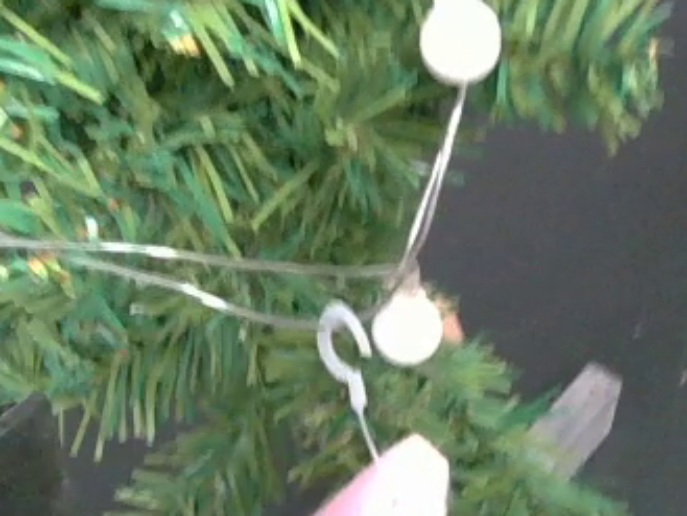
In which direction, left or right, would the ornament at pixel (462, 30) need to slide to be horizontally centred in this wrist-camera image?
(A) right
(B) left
B
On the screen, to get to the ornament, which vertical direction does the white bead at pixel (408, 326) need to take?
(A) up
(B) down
A
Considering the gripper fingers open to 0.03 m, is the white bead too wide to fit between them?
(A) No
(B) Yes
A
